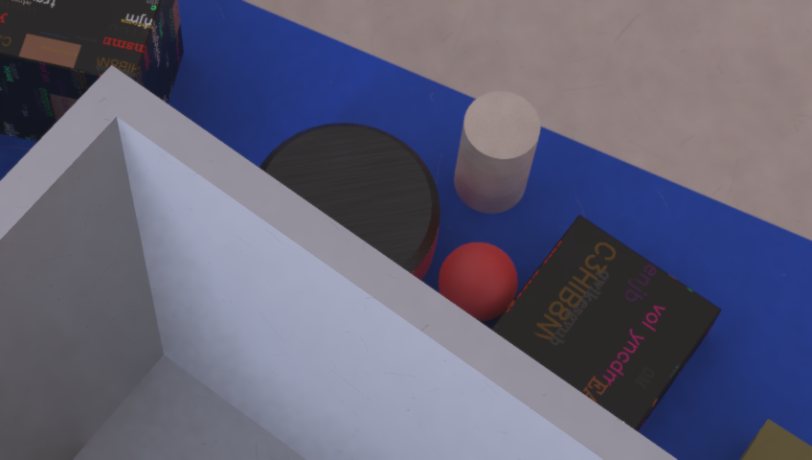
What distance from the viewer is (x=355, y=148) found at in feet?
2.55

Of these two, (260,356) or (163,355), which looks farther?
(163,355)

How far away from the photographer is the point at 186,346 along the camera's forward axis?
0.73 metres

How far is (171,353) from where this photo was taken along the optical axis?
0.75 metres

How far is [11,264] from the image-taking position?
0.57m

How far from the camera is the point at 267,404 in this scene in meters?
0.72

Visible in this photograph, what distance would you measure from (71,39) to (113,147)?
177 millimetres

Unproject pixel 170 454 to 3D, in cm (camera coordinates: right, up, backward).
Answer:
(-10.1, -9.6, -74.6)

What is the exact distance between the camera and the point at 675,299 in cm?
76.1

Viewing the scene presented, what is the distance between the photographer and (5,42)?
0.74 metres

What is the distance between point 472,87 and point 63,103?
1.01m

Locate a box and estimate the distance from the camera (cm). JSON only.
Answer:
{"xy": [607, 322], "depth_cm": 75.5}

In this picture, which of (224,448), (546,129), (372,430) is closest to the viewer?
(372,430)

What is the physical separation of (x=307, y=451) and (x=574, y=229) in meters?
0.15

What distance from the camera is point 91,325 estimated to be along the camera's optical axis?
2.180 feet

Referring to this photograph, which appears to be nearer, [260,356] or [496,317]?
[260,356]

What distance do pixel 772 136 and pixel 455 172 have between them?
3.286 feet

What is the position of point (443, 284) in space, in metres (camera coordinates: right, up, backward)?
(0.017, -0.024, -0.763)
